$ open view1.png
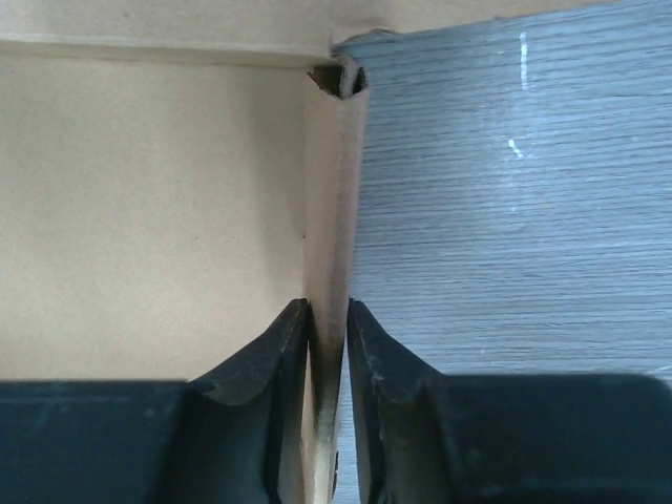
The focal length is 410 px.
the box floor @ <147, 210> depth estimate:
0.162 m
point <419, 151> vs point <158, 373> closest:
Point <419, 151>
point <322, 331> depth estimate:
0.132 m
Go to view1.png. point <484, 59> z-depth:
0.126 m
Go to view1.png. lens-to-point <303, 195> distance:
0.155 m
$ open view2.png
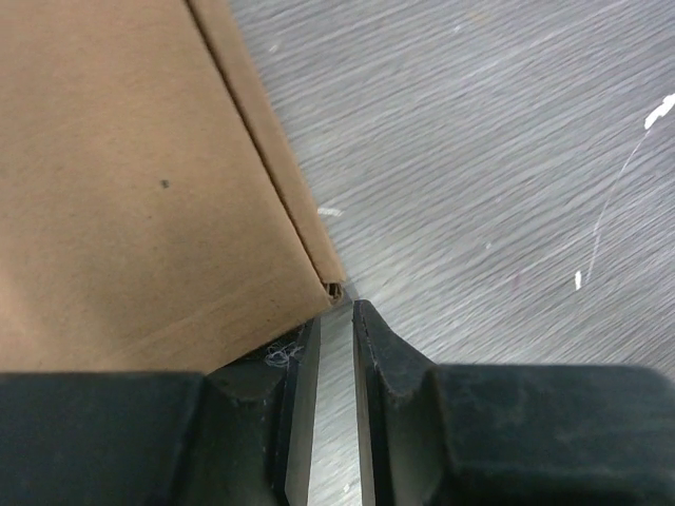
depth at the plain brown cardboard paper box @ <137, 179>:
0.119 m
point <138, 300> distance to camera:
0.118 m
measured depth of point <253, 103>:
0.133 m
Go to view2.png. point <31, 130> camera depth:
0.113 m
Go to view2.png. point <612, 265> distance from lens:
0.193 m
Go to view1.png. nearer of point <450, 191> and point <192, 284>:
Point <450, 191>
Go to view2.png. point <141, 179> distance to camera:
0.119 m
